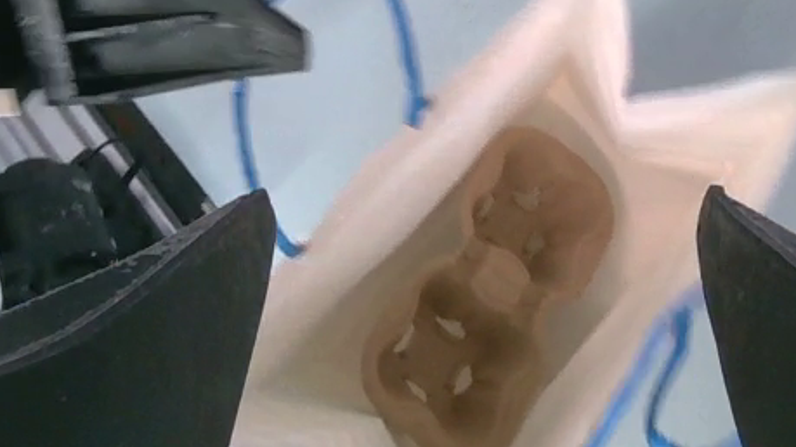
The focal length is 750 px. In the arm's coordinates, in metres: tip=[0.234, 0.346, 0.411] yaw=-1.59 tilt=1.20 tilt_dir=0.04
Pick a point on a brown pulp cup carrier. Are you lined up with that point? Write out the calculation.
Brown pulp cup carrier: at (451, 349)
Where the gripper would land if lowered straight down: (568, 314)
Gap right in the picture: about -0.074 m
Gap up in the picture: about -0.021 m
Picture right, in the arm's axes = (cos(yaw), sin(yaw)) = (cos(-1.59), sin(-1.59)) = (-0.019, -1.000)
Picture up, in the arm's axes = (-sin(yaw), cos(yaw)) = (1.000, -0.019)
Move = gap right * picture right + gap up * picture up = -0.074 * (-0.019, -1.000) + (-0.021) * (1.000, -0.019) = (-0.020, 0.074) m
Goal = tip + move = (0.234, 0.346) + (-0.020, 0.074) = (0.214, 0.420) m
Length of the move = sqrt((-0.020)^2 + 0.074^2) = 0.077 m
Lined up (within 0.02 m)? 0.077 >= 0.02, so no
